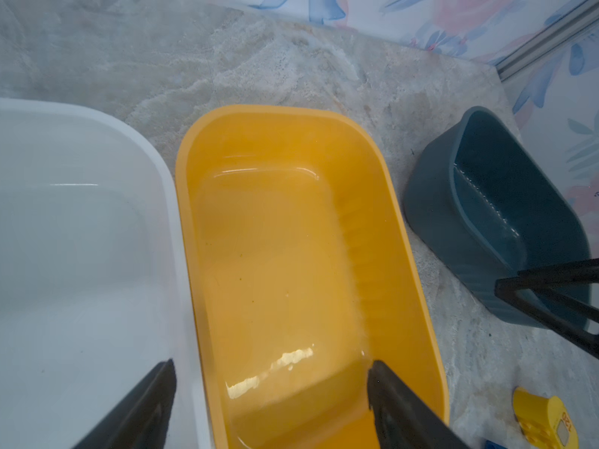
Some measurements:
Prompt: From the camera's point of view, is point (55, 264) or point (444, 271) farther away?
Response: point (444, 271)

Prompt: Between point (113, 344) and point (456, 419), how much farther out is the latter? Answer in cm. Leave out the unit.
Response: 13.3

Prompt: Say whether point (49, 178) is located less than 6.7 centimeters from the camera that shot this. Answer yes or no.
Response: No

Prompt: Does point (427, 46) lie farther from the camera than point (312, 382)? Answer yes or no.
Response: Yes

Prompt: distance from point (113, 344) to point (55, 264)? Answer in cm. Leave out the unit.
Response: 6.0

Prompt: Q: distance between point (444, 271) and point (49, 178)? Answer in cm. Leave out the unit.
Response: 38.7

